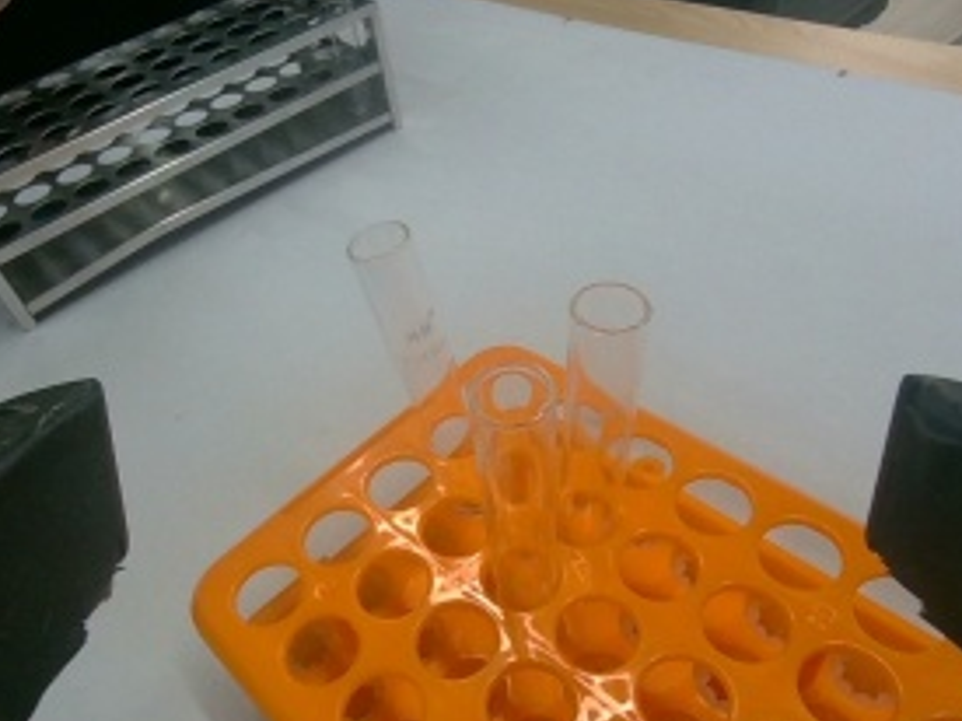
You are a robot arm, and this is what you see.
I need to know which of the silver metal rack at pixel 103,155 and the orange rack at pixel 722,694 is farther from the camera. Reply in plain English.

Comparing how far the silver metal rack at pixel 103,155 and the orange rack at pixel 722,694 are from the camera, the farther is the silver metal rack.

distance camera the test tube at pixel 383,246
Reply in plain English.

The test tube at pixel 383,246 is at a depth of 16.9 centimeters.

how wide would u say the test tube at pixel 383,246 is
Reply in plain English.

Width-wise, the test tube at pixel 383,246 comes in at 1.3 centimeters.

